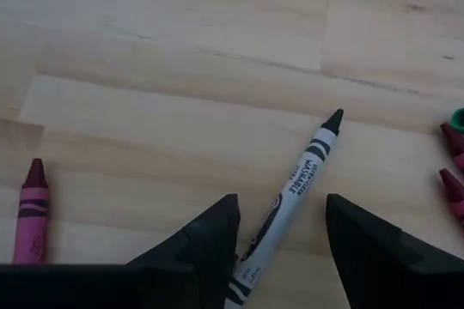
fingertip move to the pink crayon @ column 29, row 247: Left 9 centimeters, down 0 centimeters and back 2 centimeters.
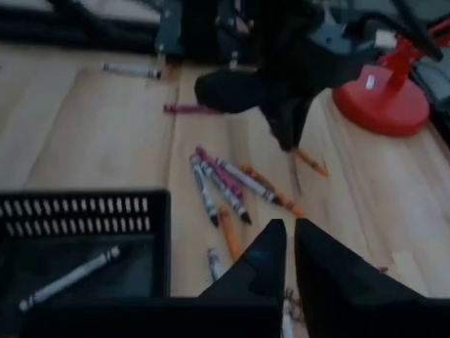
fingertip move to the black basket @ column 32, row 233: Left 20 centimeters, down 8 centimeters and forward 14 centimeters.
